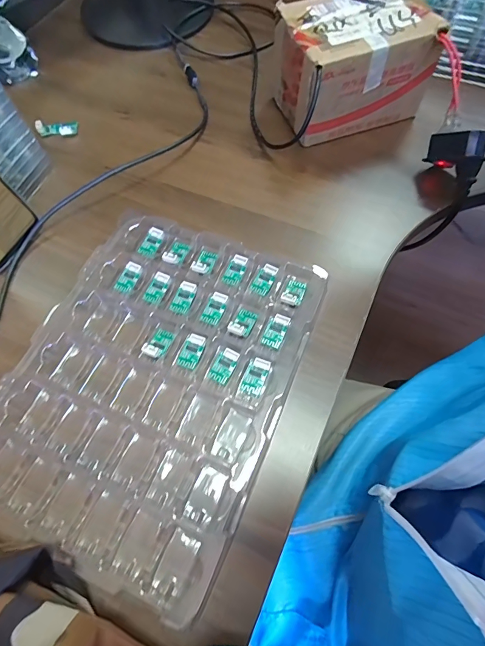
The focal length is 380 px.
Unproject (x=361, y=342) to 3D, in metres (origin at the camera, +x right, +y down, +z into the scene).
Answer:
(0.359, 0.059, 1.133)

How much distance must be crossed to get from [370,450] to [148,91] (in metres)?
0.50

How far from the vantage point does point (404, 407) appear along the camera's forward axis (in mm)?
349

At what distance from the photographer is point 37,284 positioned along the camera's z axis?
1.189 feet

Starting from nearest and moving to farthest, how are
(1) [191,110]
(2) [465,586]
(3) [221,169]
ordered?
(2) [465,586] < (3) [221,169] < (1) [191,110]

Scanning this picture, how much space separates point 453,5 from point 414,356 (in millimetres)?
862

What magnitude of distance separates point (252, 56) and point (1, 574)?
23.18 inches

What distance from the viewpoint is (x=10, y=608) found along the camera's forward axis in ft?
0.67

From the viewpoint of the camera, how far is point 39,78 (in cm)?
51.0

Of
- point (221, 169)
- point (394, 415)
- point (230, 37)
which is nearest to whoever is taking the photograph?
point (394, 415)

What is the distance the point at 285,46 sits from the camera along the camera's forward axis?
15.22 inches

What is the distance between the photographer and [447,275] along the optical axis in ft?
3.93

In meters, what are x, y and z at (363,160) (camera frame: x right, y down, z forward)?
(0.134, -0.179, 0.415)

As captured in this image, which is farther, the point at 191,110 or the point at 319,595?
the point at 191,110

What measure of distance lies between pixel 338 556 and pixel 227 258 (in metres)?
0.30

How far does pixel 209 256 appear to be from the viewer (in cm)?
36.1

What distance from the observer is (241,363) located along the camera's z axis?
29.8cm

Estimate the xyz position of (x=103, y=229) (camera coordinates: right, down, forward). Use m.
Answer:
(-0.144, -0.096, 0.389)

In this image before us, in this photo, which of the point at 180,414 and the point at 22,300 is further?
the point at 22,300

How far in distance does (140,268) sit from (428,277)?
1097 mm

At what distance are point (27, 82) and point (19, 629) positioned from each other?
0.60 m

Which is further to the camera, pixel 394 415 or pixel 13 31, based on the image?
pixel 13 31

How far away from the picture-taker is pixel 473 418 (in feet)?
0.78
